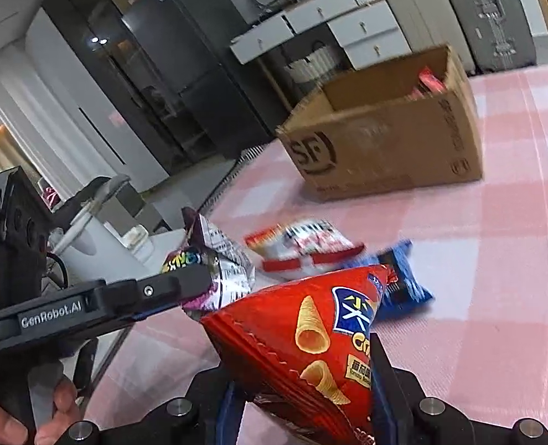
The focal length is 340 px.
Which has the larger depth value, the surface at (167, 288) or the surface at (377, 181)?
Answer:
The surface at (377, 181)
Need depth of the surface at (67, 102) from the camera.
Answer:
Around 2.96 m
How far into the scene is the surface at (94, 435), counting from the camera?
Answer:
Around 0.06 m
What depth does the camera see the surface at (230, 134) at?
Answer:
Around 2.53 m
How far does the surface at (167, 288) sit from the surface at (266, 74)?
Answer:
Around 2.23 m
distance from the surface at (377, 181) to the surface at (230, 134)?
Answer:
Around 2.30 m
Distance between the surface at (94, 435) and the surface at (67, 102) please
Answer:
Around 3.85 m
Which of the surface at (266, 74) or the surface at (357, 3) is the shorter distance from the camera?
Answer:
The surface at (357, 3)
